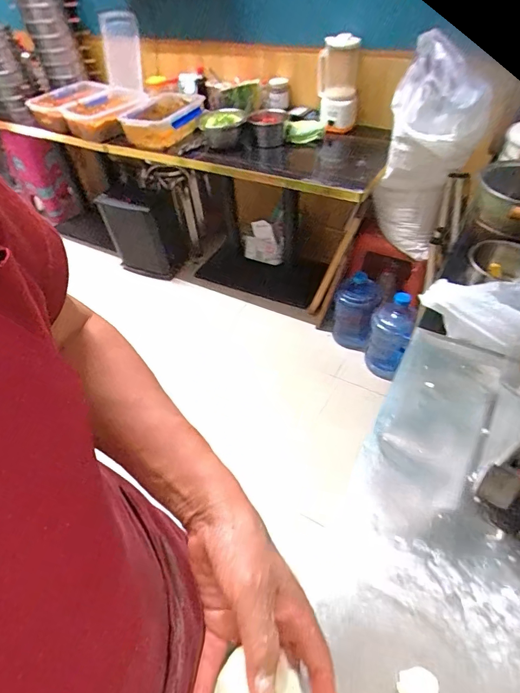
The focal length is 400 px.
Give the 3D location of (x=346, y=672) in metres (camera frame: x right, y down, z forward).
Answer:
(0.103, 0.389, 0.468)

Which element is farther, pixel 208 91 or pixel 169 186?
pixel 169 186

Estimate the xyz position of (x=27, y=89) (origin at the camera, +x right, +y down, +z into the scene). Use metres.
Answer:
(-1.281, -1.416, 2.193)

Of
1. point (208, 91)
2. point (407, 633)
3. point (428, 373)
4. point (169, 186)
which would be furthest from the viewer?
point (169, 186)

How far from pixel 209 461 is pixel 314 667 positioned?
16.9 cm

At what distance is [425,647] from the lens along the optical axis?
1.517ft

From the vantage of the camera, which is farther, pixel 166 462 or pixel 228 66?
pixel 228 66

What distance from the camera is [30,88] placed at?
7.263 ft

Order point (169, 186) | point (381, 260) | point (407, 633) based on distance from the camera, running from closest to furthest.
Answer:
point (407, 633)
point (381, 260)
point (169, 186)

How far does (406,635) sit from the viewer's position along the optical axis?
47.1 cm

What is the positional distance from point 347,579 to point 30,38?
288.6cm

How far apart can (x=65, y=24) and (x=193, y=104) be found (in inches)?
34.19

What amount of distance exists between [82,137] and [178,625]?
6.871ft

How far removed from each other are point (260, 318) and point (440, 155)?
1125mm

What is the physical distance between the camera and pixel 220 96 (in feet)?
6.31

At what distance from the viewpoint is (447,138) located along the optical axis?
116.1 cm

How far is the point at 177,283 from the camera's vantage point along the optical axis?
2223 millimetres

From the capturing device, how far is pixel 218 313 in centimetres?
220.8

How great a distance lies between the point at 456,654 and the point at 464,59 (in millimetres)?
1264

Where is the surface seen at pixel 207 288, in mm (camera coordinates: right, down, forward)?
(-290, -320, 2182)

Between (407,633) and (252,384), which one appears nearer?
(407,633)

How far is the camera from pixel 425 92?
1.24 metres

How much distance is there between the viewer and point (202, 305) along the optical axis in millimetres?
2240
